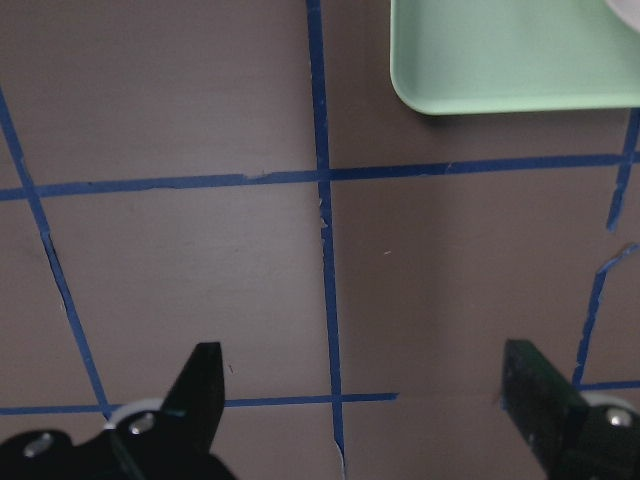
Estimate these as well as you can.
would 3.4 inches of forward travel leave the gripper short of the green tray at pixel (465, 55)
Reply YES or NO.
YES
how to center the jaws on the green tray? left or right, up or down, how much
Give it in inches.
Right by 3.3 inches and up by 5.2 inches
